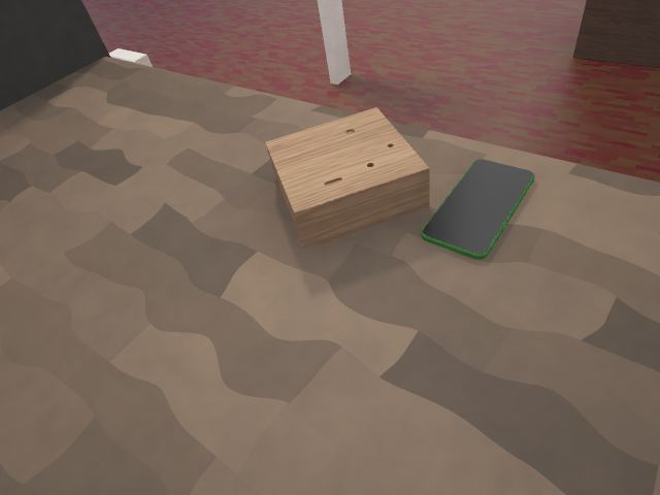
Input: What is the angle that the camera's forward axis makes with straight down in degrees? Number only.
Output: 44
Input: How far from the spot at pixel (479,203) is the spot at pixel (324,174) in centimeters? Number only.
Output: 18
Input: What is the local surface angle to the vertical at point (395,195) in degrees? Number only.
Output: 0
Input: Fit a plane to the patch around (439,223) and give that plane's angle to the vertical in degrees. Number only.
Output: 90
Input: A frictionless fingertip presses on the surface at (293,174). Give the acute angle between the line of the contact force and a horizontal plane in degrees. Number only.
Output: 90
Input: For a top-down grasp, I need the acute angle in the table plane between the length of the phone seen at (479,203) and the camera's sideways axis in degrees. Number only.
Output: 54
